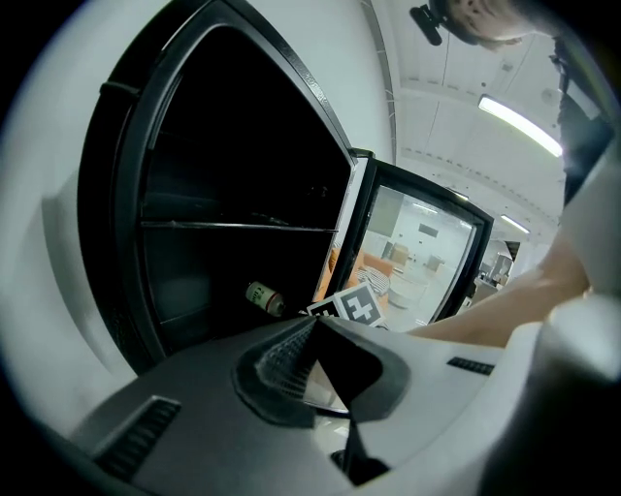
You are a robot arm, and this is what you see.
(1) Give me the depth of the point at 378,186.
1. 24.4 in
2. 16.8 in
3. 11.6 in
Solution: 3
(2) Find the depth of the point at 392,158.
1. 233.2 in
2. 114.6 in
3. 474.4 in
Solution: 2
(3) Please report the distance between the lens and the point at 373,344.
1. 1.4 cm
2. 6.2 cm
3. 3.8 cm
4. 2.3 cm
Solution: 2
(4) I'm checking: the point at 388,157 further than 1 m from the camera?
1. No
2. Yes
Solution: 2
